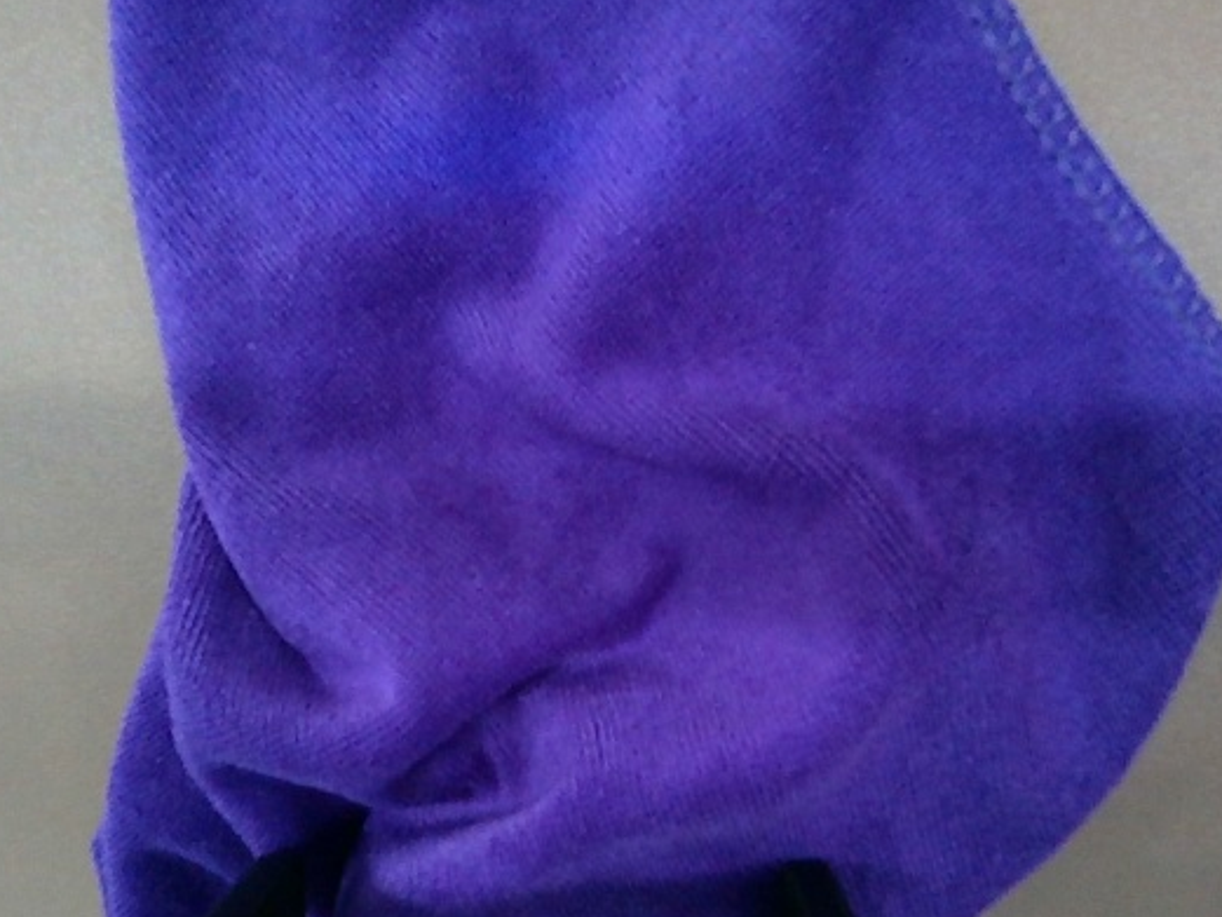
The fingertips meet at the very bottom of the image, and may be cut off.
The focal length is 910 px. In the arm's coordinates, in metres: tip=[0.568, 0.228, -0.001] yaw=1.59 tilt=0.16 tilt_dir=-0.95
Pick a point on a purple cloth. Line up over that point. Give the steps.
Purple cloth: pixel (716, 425)
Where the gripper would land: (551, 887)
Error right in the picture ≈ 0.029 m
Error up in the picture ≈ 0.083 m
Picture right, in the arm's axes = (cos(yaw), sin(yaw)) = (cos(1.59), sin(1.59)) = (-0.019, 1.000)
Picture up, in the arm's axes = (-sin(yaw), cos(yaw)) = (-1.000, -0.019)
Move = error right × picture right + error up × picture up = 0.029 × (-0.019, 1.000) + 0.083 × (-1.000, -0.019) = (-0.084, 0.027) m
Goal = tip + move = (0.568, 0.228) + (-0.084, 0.027) = (0.484, 0.255) m
Distance to move = √((-0.084)² + 0.027²) = 0.088 m
Lined up before the move (within 0.02 m)? 0.088 ≥ 0.02, so no
